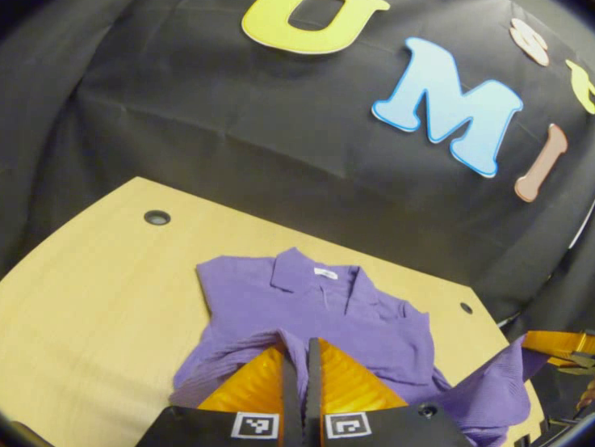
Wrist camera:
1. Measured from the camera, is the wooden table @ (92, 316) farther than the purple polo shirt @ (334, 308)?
no
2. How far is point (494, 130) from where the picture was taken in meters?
0.519 m
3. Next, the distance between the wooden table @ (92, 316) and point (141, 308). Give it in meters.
0.081 m
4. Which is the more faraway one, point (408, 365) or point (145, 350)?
point (408, 365)
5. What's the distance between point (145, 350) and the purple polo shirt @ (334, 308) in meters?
0.334 m
